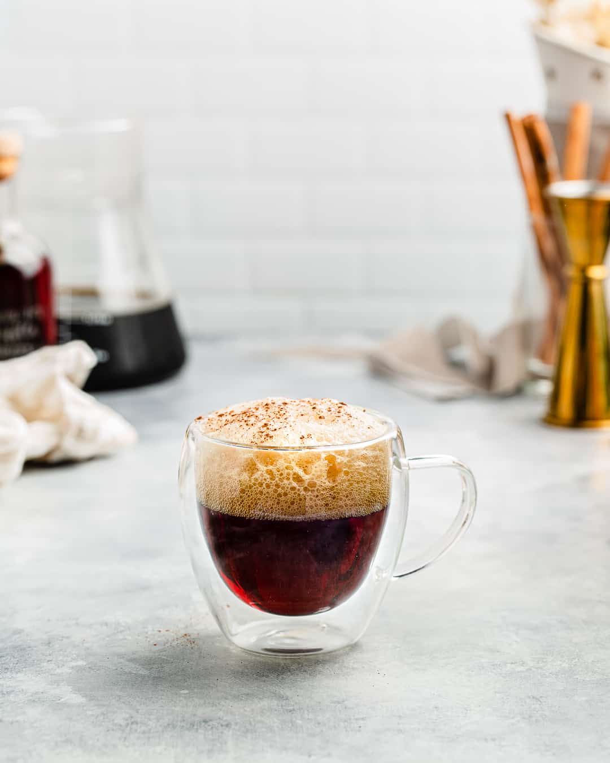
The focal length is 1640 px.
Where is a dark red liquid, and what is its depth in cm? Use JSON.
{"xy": [293, 558], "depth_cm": 61.8}
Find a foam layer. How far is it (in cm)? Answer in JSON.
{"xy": [297, 468], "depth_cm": 61.1}
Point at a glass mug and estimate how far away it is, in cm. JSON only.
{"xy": [295, 551], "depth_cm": 61.7}
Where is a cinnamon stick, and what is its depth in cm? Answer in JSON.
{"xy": [539, 217], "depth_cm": 98.5}
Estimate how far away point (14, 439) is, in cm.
79.6
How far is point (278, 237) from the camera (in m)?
1.30
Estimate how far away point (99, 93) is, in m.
1.27
